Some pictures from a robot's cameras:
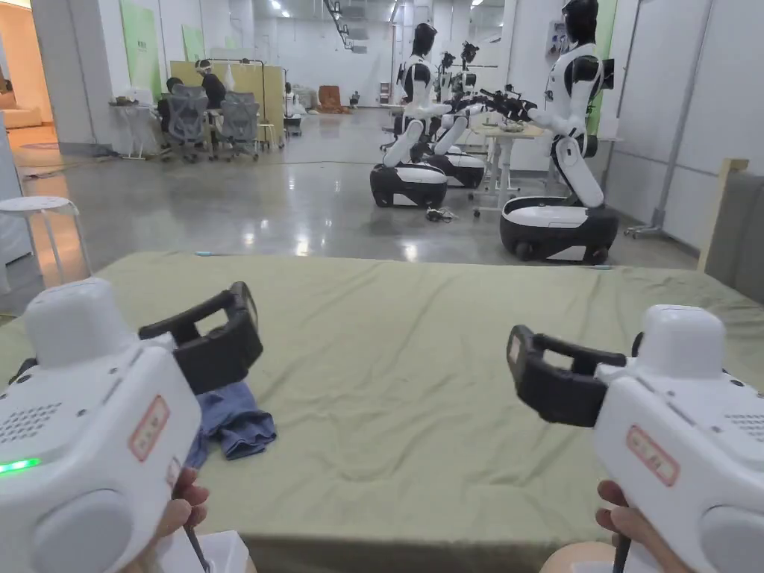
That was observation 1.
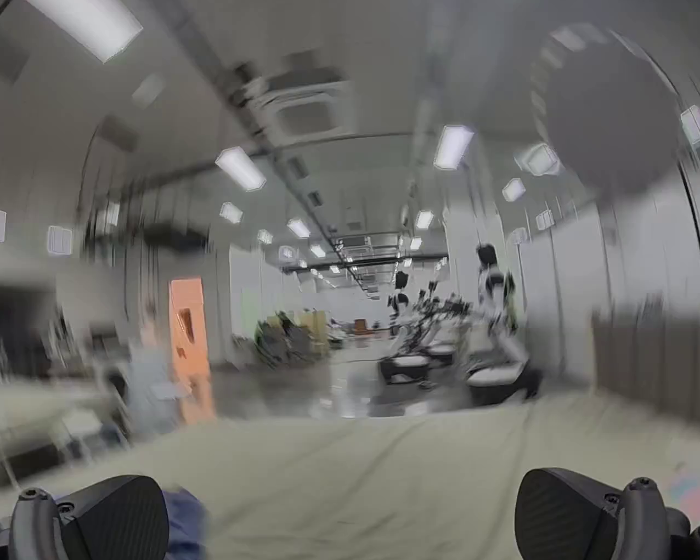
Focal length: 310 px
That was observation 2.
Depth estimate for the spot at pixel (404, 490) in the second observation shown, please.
24.8 inches.
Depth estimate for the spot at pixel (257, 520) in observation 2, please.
22.5 inches.
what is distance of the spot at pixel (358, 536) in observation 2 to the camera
18.4 inches.
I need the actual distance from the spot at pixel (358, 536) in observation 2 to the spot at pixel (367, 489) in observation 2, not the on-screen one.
8.3 inches.
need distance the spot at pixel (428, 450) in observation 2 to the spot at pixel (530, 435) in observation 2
12.7 inches.
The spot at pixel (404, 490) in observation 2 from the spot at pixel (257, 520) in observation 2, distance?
14.6 inches.
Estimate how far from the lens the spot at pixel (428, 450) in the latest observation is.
33.6 inches.
